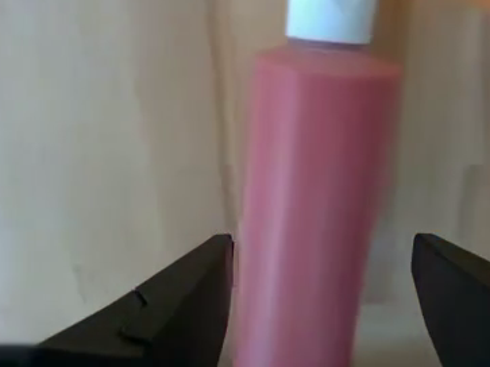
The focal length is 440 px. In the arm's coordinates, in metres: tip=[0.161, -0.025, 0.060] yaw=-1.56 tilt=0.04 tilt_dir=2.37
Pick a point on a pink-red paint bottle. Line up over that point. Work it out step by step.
Pink-red paint bottle: pixel (316, 170)
Where the gripper would land: (320, 196)
Offset right in the image ≈ -0.002 m
Offset up in the image ≈ 0.009 m
Image right, in the arm's axes = (cos(yaw), sin(yaw)) = (cos(-1.56), sin(-1.56)) = (0.011, -1.000)
Image up, in the arm's axes = (-sin(yaw), cos(yaw)) = (1.000, 0.011)
Move = offset right × image right + offset up × image up = -0.002 × (0.011, -1.000) + 0.009 × (1.000, 0.011) = (0.009, 0.002) m
New position = tip + move = (0.161, -0.025) + (0.009, 0.002) = (0.170, -0.023) m
Distance to move = √(0.009² + 0.002²) = 0.009 m
Lined up to begin with (within 0.02 m)? 0.009 < 0.02, so yes
